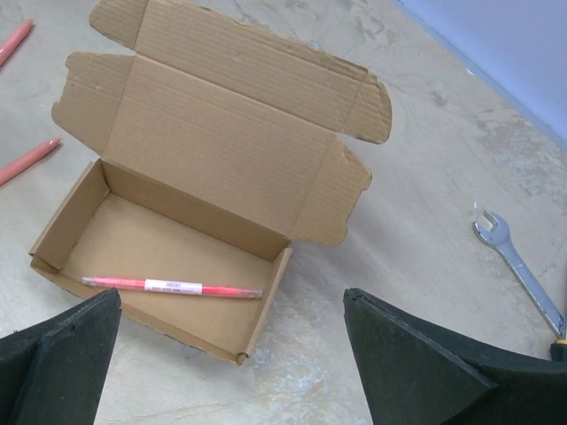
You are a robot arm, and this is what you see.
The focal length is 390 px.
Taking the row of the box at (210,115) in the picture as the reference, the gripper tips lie below it.
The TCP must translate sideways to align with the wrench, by 261 millimeters to the right.
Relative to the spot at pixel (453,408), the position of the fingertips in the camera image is higher.
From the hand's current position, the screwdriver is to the right.
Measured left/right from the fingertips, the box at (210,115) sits 16 millimeters to the left.
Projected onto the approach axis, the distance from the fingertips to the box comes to 192 millimeters.
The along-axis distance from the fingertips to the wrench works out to 181 millimeters.
